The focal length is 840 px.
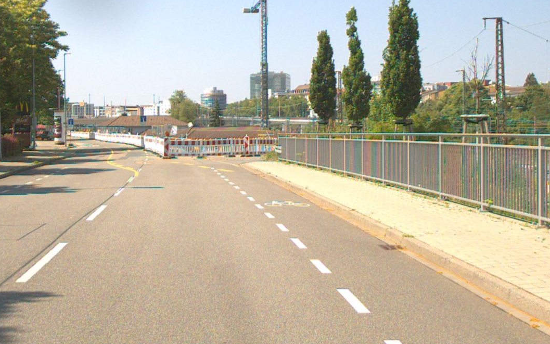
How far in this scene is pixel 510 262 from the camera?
30.7 feet

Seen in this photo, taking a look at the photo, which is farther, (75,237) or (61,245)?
(75,237)

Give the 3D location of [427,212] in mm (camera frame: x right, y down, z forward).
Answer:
(2676, 673, 14849)

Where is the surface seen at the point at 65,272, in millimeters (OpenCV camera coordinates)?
(-2279, 1048, 9135)

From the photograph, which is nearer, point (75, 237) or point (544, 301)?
point (544, 301)

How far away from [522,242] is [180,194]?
37.2 feet

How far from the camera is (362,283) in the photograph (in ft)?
29.0

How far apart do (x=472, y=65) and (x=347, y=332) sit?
15.0 m

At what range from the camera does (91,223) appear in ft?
46.4

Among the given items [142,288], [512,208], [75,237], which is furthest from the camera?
[512,208]

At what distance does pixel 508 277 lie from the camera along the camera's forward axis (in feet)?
28.3

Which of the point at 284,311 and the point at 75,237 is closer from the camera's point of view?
the point at 284,311

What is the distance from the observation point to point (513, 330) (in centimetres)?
681

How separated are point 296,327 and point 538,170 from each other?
7033mm

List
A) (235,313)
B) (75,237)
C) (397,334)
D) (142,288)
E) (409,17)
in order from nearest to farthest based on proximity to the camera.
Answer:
1. (397,334)
2. (235,313)
3. (142,288)
4. (75,237)
5. (409,17)

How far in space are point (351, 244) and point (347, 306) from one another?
4.21m

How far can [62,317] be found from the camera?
698 cm

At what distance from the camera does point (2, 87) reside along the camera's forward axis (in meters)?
47.0

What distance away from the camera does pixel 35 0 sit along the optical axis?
75.6 metres

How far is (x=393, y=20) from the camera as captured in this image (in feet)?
89.6

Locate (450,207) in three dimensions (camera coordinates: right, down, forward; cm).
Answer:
(321, 62, 1556)

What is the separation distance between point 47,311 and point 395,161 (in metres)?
15.1

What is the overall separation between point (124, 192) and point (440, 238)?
459 inches
